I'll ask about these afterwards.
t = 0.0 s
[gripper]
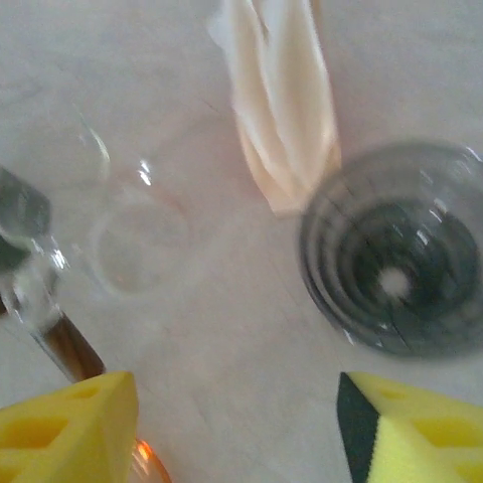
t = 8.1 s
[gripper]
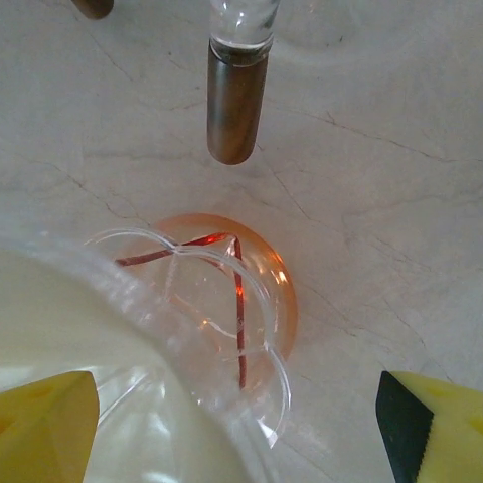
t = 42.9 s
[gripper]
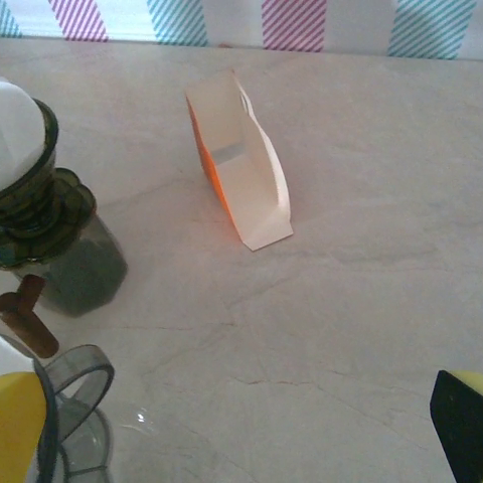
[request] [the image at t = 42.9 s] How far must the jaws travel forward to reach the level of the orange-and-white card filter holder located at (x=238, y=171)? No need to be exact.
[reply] That'd be 368 millimetres.
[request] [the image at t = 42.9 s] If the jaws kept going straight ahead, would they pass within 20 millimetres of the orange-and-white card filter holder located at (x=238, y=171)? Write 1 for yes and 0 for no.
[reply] 0
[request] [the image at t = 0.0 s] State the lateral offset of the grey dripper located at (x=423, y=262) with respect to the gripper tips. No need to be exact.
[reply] Approximately 113 millimetres to the right.
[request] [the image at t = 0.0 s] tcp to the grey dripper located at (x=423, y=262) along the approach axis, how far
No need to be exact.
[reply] Close to 140 millimetres.
